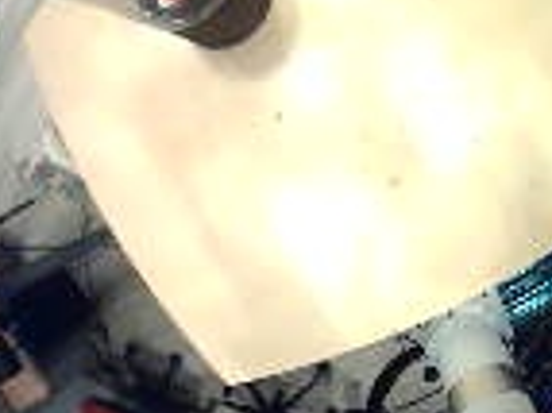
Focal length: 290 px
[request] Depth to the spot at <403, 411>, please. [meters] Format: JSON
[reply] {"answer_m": 1.312}
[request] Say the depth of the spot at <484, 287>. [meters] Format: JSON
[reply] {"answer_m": 0.300}
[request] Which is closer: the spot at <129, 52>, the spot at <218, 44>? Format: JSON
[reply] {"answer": "spot at <218, 44>"}
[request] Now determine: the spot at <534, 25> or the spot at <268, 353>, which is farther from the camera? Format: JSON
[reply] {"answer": "spot at <268, 353>"}
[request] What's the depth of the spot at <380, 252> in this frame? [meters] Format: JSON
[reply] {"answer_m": 0.324}
